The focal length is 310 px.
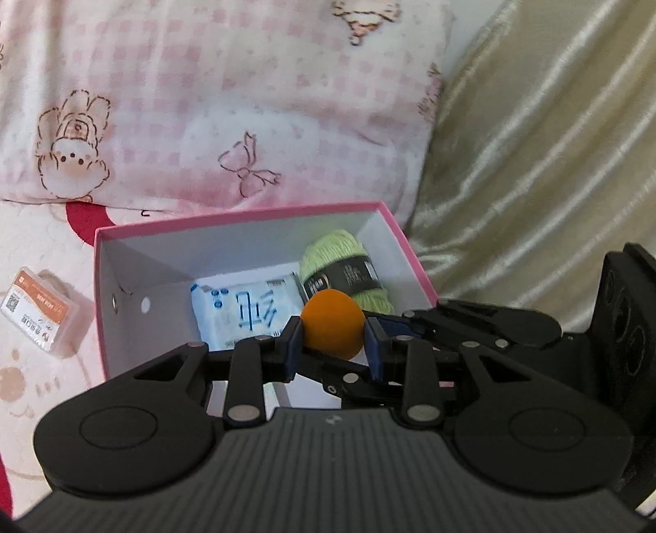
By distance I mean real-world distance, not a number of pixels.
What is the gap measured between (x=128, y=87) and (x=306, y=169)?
0.22m

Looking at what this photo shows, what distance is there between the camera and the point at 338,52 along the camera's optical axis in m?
0.28

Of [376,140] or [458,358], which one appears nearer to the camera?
[458,358]

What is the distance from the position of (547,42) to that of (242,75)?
23.37 inches

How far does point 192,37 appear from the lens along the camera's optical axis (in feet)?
0.71

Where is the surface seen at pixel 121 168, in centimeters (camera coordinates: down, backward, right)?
(-9.1, -26.8, -22.8)

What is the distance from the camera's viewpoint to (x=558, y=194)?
1.458 feet

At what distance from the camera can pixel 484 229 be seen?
0.64 meters

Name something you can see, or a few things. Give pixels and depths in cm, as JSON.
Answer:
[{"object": "soft orange egg-shaped sponge", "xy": [333, 329], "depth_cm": 14.8}]

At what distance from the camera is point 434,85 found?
1.094ft

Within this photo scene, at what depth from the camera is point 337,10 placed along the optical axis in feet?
0.81

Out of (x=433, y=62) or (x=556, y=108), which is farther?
(x=556, y=108)

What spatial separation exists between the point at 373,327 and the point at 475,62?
67.3 centimetres

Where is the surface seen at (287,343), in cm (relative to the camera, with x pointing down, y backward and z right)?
(3.5, -11.3, -1.7)

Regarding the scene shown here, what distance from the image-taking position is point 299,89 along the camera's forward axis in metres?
0.29

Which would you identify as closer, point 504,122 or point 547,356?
point 547,356

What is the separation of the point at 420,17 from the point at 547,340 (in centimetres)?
35.3

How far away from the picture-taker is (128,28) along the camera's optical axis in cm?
18.0
